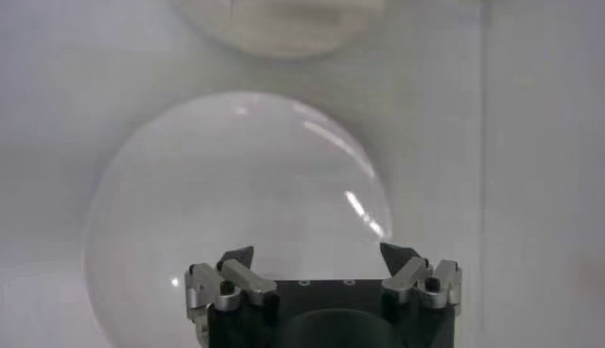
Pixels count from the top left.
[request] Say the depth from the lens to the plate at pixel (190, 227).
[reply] About 32.5 cm.
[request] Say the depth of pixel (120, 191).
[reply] About 29.9 cm.
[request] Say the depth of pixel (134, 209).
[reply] About 30.8 cm.
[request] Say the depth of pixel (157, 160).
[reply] About 30.8 cm.
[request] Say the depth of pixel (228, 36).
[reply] About 33.8 cm.
